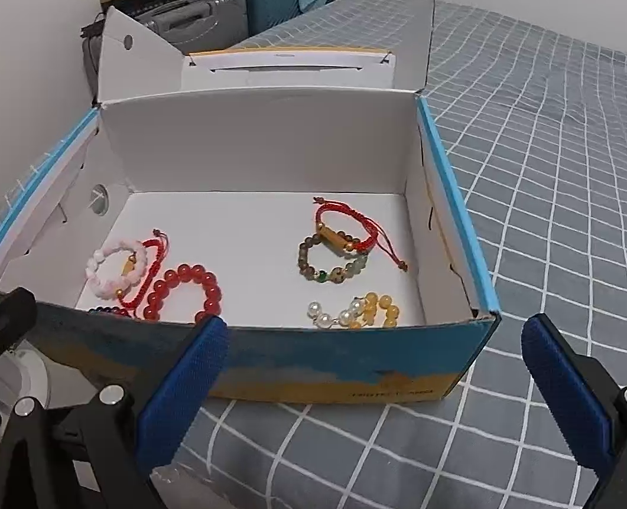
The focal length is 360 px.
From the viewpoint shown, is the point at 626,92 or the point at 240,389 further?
the point at 626,92

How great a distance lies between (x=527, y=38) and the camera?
80.3 centimetres

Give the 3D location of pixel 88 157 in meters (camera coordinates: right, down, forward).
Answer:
(-0.238, -0.090, 0.317)

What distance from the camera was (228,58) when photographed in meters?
0.513

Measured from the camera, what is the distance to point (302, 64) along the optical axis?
0.508 metres

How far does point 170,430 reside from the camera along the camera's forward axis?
0.250ft

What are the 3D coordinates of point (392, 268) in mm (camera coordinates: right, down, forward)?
(69, 13, 316)

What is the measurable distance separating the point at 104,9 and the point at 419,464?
1.147 metres

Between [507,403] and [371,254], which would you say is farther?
[371,254]

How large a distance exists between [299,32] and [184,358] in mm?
1003

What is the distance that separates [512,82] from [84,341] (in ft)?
2.799

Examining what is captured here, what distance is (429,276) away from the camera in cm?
26.8

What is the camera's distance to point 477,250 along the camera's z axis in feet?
0.577

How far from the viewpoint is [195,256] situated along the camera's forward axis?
33.8 cm

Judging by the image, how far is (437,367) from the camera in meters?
0.189

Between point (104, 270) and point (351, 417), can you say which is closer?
point (351, 417)

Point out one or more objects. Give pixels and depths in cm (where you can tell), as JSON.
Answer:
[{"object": "yellow-and-pearl bracelet", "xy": [355, 312]}, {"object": "checked bed", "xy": [606, 199], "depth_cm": 37.0}]

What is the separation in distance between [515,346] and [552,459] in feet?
0.330
